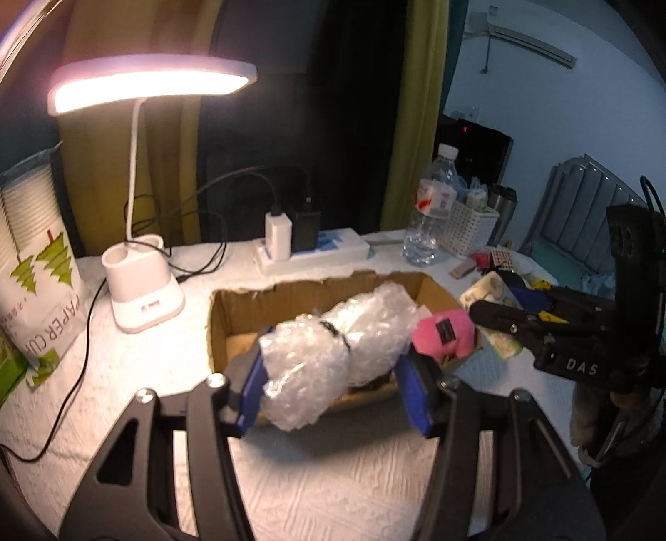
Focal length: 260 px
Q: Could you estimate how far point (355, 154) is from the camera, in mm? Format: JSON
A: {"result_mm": 946}
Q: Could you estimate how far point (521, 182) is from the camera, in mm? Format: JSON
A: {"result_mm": 1539}
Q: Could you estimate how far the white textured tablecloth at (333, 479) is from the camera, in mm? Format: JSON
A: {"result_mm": 163}
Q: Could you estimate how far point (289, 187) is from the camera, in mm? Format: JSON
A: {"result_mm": 833}
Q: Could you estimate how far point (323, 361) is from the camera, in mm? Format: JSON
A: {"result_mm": 87}
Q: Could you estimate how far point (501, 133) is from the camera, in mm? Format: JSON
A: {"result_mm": 1311}
